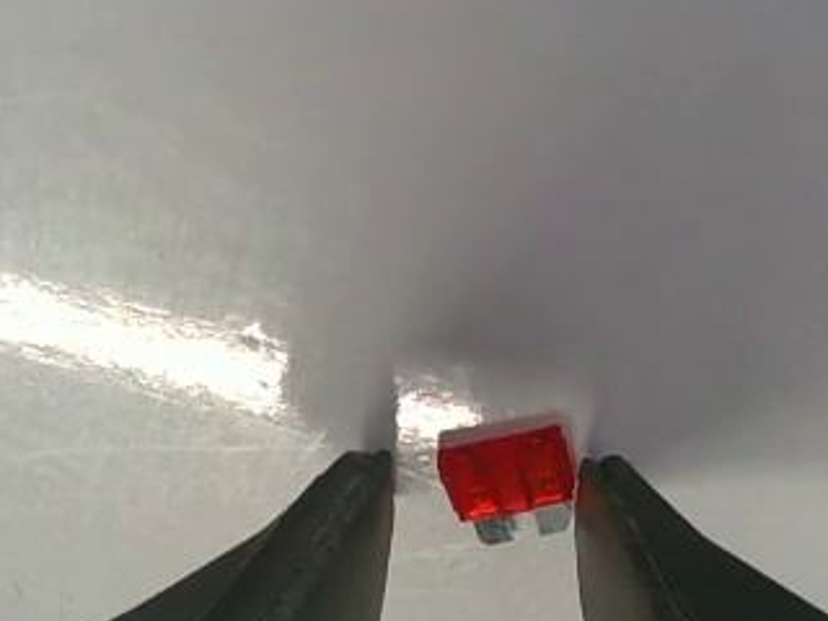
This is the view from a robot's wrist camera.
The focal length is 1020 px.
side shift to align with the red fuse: 0.7 centimeters to the right
